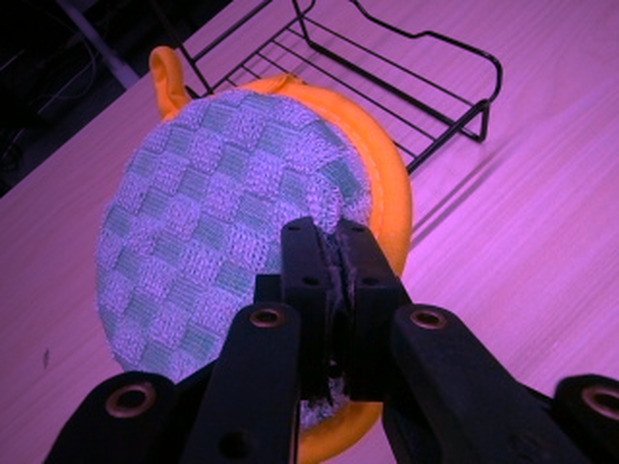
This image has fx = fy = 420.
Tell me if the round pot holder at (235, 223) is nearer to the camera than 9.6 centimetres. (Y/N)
N.
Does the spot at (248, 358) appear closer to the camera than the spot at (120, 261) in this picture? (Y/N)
Y.
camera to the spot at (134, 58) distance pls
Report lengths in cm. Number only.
167.8
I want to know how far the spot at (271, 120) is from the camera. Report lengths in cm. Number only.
12.7
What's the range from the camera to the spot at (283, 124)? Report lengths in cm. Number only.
12.5
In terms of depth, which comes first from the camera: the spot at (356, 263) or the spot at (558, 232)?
spot at (356, 263)
